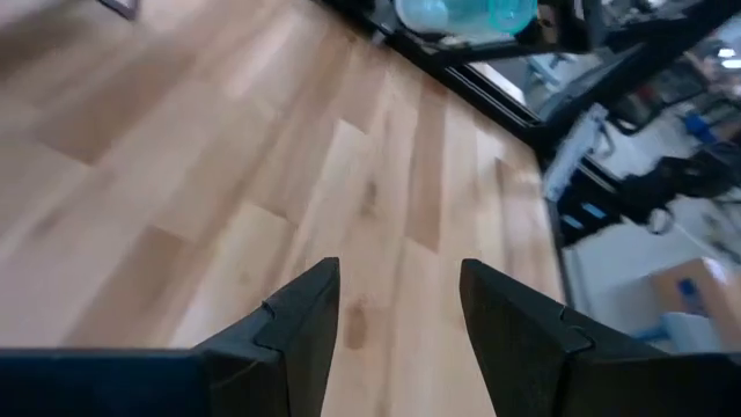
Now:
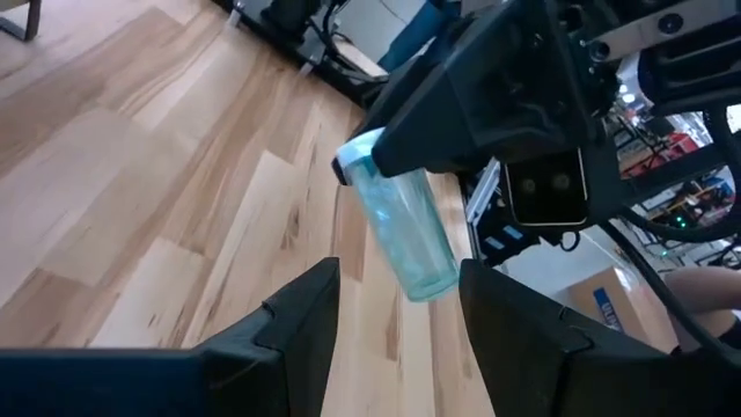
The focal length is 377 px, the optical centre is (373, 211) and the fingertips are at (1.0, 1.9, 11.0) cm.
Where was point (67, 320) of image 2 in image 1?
[174, 273]
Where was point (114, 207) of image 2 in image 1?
[208, 171]
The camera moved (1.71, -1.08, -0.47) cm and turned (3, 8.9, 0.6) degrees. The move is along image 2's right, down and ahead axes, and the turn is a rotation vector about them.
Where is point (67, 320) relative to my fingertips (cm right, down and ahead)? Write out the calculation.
Match in image 1: (174, 273)
Lens distortion: small, but there's too little parallax to triangulate reliably
Depth ~ 20.2 cm
Right of the camera ~ -16.6 cm
Down from the camera ~ 5.9 cm
From the fingertips = (right, down, depth) - fingertips = (-16.6, 5.9, 20.2) - (1.0, 1.9, 11.0) = (-17.6, 4.0, 9.2) cm
Between the fingers? no
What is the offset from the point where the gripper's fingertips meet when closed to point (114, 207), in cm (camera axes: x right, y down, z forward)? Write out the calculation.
Match in image 1: (208, 171)
Lens distortion: small, but there's too little parallax to triangulate reliably
Depth ~ 25.1 cm
Right of the camera ~ -17.5 cm
Down from the camera ~ -0.2 cm
From the fingertips = (right, down, depth) - fingertips = (-17.5, -0.2, 25.1) - (1.0, 1.9, 11.0) = (-18.5, -2.1, 14.1) cm
Between the fingers? no
